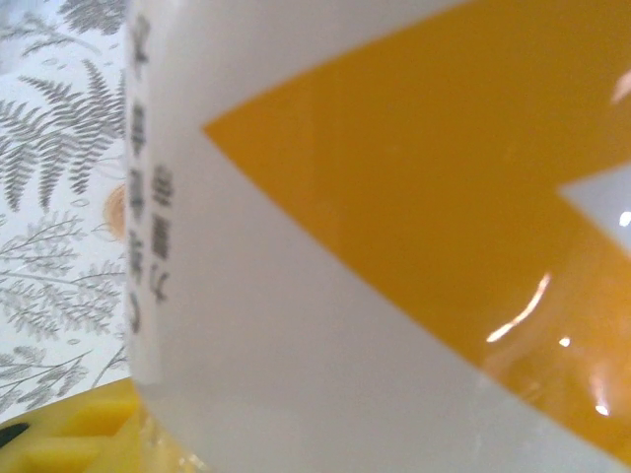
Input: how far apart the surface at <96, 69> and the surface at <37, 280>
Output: 0.148 m.
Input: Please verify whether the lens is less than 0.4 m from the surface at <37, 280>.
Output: Yes.
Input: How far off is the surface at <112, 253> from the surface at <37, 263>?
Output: 0.044 m.
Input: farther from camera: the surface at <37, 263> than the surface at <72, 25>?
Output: No.
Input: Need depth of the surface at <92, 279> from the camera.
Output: 0.227 m.
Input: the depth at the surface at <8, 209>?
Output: 0.235 m.
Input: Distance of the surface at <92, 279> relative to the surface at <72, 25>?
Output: 0.188 m.
